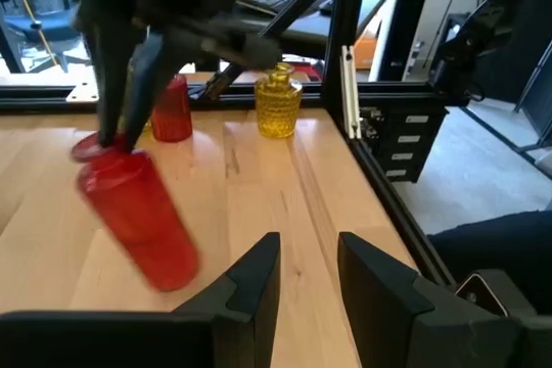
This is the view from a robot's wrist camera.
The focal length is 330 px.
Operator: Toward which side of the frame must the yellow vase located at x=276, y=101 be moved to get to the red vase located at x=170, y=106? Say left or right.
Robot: left
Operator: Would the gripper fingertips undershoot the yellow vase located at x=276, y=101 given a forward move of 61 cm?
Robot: No
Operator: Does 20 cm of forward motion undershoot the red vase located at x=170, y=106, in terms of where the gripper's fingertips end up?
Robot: Yes
